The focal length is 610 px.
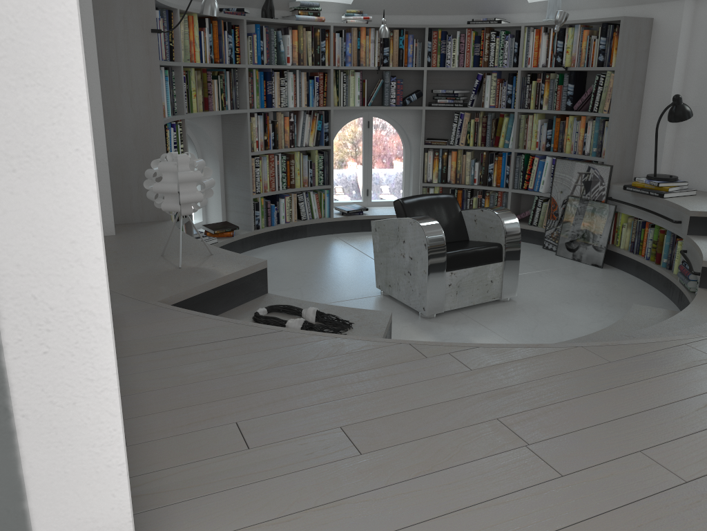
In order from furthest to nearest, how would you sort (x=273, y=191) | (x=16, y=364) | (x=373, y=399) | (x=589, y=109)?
(x=273, y=191) > (x=589, y=109) > (x=373, y=399) > (x=16, y=364)

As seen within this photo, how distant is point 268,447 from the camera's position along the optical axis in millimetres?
1508

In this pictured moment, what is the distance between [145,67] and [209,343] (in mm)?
2155

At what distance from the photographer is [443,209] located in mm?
4622

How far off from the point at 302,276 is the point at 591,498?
379 cm

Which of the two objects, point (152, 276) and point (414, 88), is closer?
point (152, 276)

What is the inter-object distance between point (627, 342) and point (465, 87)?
15.1 ft

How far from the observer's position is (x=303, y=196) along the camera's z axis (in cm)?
609

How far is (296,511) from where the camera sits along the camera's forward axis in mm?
1288

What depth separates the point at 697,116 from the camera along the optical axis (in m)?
4.95

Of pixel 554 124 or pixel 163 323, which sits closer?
pixel 163 323

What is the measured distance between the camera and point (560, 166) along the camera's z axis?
5610 millimetres

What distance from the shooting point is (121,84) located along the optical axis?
3549 millimetres

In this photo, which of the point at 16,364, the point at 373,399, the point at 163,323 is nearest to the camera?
the point at 16,364

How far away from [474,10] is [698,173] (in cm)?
260

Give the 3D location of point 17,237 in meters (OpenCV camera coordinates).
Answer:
(-0.50, -0.01, 0.92)

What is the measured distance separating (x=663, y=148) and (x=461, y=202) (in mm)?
1952

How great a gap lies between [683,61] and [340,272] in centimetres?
328

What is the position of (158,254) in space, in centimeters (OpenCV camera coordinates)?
(-99, 4, 312)

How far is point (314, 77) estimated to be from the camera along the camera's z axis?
19.3 feet

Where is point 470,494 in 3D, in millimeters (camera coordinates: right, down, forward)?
(257, 542, 1346)

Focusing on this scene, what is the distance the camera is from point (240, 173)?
562cm

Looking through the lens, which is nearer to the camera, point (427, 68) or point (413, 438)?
point (413, 438)
